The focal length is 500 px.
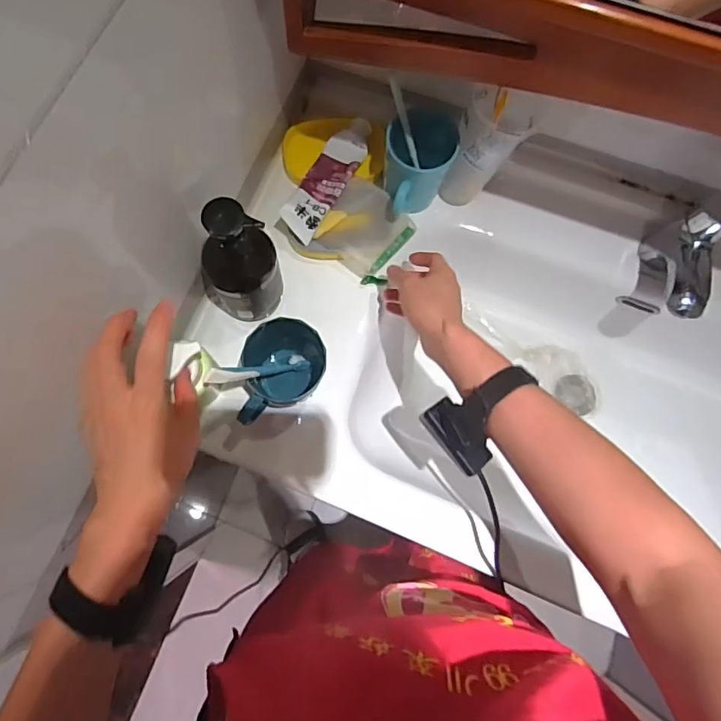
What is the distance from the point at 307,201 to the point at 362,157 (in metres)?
0.105

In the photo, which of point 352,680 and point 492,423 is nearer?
point 352,680

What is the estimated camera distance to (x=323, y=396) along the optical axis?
0.604 m

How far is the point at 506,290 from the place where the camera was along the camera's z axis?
77.3 centimetres

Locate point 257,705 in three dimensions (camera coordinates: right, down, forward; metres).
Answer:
(-0.057, 0.184, 0.290)

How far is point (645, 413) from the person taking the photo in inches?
30.12

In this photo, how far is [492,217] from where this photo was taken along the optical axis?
72.2 cm

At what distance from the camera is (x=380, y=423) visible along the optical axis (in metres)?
0.692

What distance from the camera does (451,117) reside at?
1.737ft

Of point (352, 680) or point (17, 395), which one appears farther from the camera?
point (17, 395)

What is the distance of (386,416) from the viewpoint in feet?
2.325

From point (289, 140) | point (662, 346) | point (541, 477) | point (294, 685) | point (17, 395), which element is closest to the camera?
point (294, 685)

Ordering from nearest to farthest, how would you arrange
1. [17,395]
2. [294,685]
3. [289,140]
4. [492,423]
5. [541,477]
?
[294,685]
[541,477]
[492,423]
[17,395]
[289,140]

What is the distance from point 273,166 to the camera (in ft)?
2.099

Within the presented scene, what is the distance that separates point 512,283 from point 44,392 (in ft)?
2.128

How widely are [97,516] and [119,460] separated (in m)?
0.043

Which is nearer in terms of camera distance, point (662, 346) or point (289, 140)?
point (289, 140)

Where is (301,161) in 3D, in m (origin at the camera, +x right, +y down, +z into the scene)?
(-0.079, -0.266, 0.633)

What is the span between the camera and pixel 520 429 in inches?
16.20

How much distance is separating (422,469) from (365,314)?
8.42 inches

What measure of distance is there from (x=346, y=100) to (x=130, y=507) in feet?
1.856

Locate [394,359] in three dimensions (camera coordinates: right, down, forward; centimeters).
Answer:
(4.6, -0.6, 72.8)

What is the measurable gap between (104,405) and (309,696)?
23.1cm
